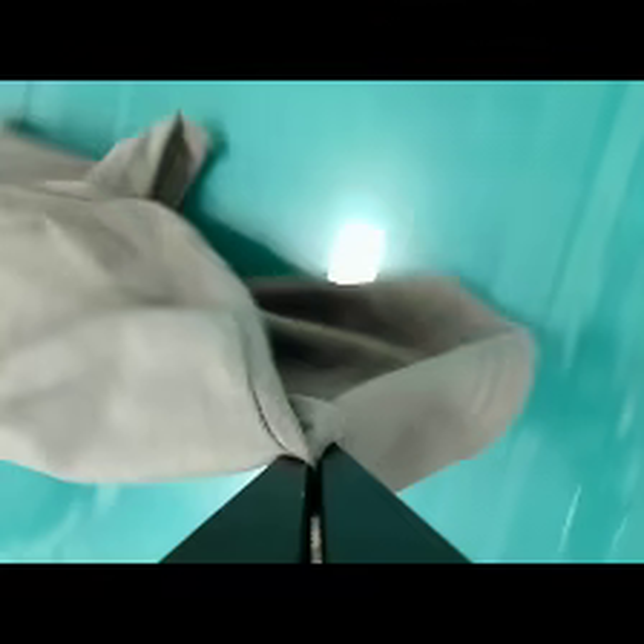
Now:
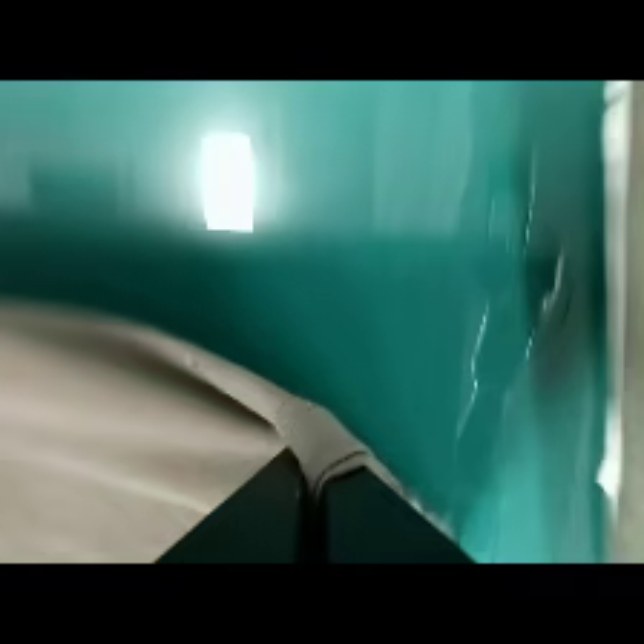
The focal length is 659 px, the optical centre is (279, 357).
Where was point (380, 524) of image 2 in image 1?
on the gripper
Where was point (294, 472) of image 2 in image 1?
on the gripper
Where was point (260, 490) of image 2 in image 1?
on the gripper
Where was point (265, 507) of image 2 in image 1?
on the gripper
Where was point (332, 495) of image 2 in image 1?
on the gripper
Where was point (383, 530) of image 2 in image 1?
on the gripper
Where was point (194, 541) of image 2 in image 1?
on the gripper
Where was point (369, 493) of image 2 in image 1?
on the gripper
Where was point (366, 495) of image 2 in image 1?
on the gripper
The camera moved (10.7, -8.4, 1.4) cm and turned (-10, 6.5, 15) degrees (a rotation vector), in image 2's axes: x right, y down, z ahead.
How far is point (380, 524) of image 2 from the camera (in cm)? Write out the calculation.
In image 1: it moves with the camera, so can't triangulate
Estimated depth ≈ 11.6 cm
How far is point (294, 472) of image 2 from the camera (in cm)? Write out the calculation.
In image 1: it moves with the camera, so can't triangulate
Estimated depth ≈ 14.2 cm
